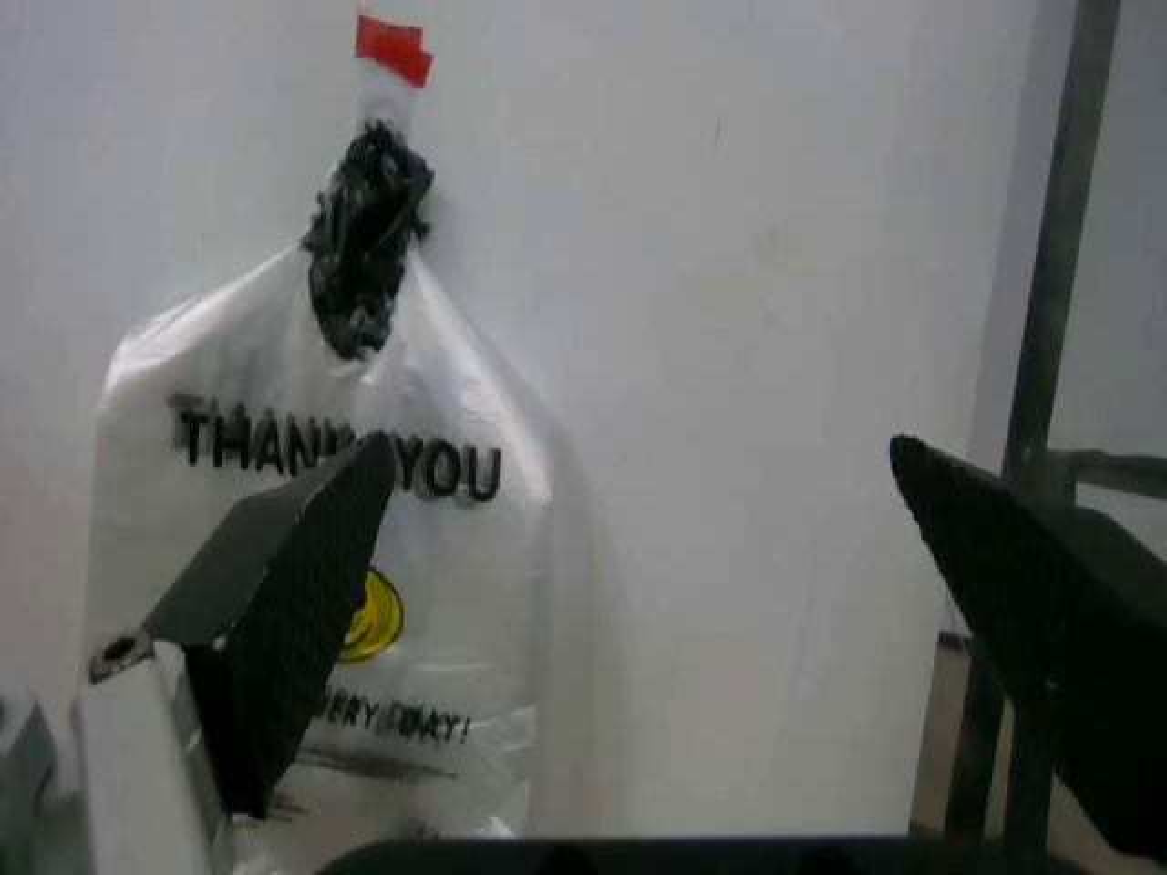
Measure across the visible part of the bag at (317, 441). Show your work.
Real span ≈ 32.4 cm
Edges: (96, 429), (546, 454)
Apparent span = sqrt((546 - 96)^2 + (454 - 429)^2) = 451 px
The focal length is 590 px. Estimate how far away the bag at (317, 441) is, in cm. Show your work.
Depth = focal length * real span / apparent span = 590 * 32.4 / 451 = 42.4 cm
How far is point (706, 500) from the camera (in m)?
0.480
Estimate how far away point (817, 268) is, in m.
0.479
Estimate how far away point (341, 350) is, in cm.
43.7
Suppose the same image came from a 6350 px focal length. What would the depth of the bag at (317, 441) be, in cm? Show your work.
Depth = focal length * real span / apparent span = 6350 * 32.4 / 451 = 456.2 cm
